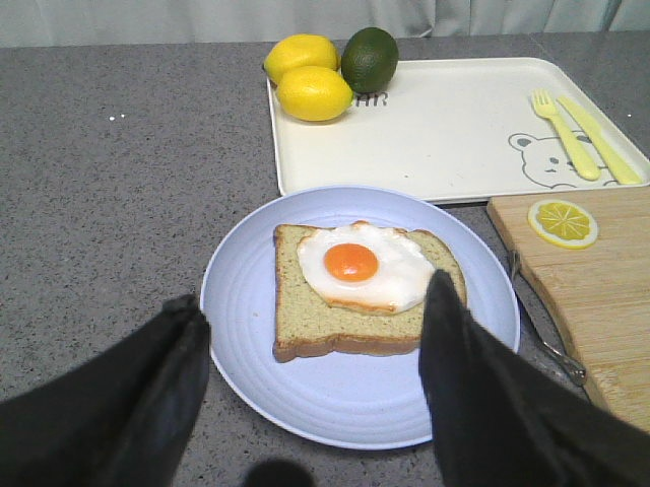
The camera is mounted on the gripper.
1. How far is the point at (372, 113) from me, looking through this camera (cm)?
57.6 centimeters.
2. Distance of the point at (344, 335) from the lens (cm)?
33.8 centimeters.
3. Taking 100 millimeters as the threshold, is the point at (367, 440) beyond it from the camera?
Yes.
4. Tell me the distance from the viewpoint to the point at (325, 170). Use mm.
497 millimeters.
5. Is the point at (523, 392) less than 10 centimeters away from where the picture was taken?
Yes.
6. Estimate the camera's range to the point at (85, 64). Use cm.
63.3 centimeters.
